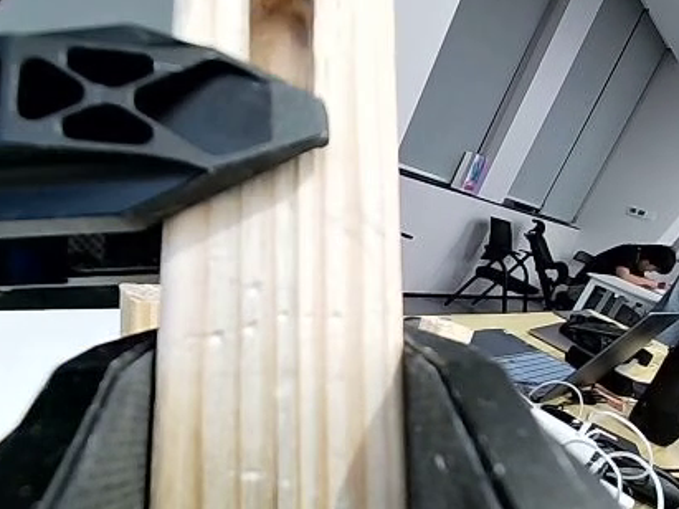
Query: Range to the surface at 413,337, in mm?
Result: Roughly 91mm from the viewpoint.
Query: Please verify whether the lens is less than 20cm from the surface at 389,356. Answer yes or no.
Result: yes
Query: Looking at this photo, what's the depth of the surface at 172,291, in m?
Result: Roughly 0.082m from the viewpoint.
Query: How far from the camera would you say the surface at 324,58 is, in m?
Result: Estimated at 0.096m.
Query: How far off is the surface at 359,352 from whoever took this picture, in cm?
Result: Roughly 8.3cm from the viewpoint.
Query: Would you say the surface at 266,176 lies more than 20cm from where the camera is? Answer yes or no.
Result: no
